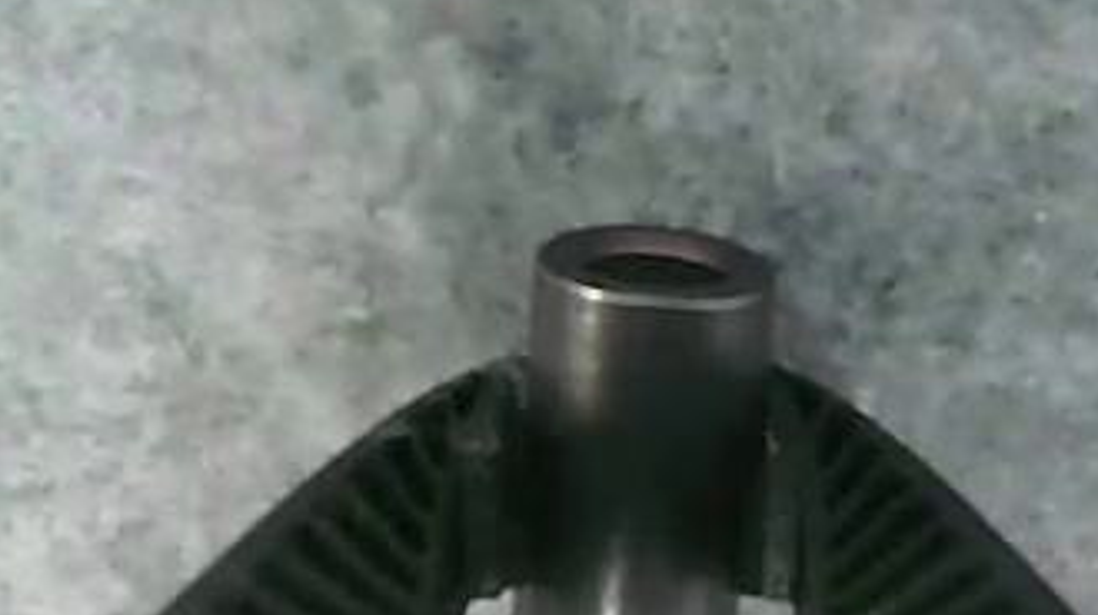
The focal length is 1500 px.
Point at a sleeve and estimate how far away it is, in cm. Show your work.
Location: (633, 520)
Edge pixels: (524, 473), (770, 473)
Span in pixels = 770 − 524 = 246 px
Real span ≈ 1.9 cm
Depth = focal length × real span / span in pixels = 1500 × 1.9 / 246 = 11.6 cm
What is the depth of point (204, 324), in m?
0.129
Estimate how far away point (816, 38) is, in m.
0.119
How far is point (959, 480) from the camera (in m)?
0.129
